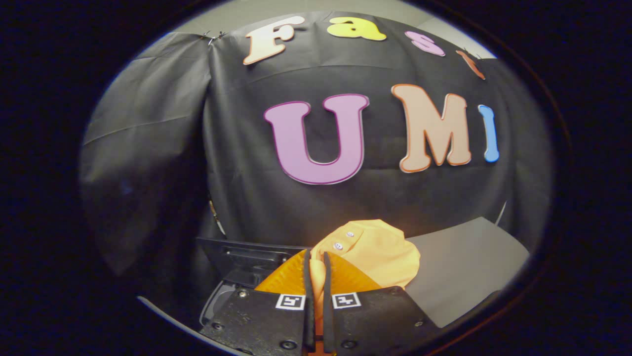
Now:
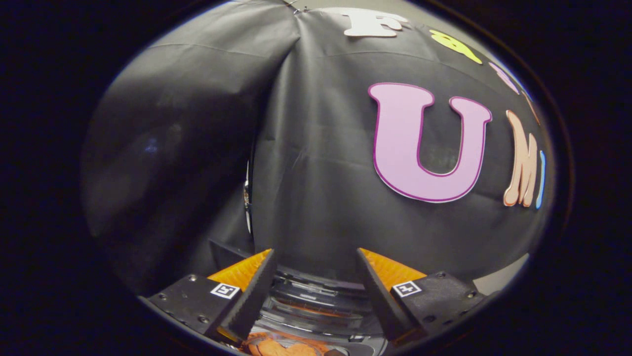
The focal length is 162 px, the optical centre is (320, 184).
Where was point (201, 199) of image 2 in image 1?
[187, 217]
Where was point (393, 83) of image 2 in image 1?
[278, 104]
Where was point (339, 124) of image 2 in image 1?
[251, 146]
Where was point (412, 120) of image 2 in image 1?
[296, 129]
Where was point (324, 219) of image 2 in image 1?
[264, 211]
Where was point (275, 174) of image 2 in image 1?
[223, 190]
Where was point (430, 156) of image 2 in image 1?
[318, 151]
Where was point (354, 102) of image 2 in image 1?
[258, 126]
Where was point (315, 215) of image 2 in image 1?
[257, 209]
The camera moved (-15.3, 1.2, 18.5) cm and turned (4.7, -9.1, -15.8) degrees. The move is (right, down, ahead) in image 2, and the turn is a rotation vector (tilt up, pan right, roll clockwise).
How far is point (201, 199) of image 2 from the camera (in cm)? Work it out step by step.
Same point in image 1: (187, 217)
Lens distortion: too large to triangulate
Depth ≈ 25.3 cm
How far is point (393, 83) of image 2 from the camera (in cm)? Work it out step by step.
Same point in image 1: (278, 104)
Lens distortion: too large to triangulate
Depth ≈ 27.7 cm
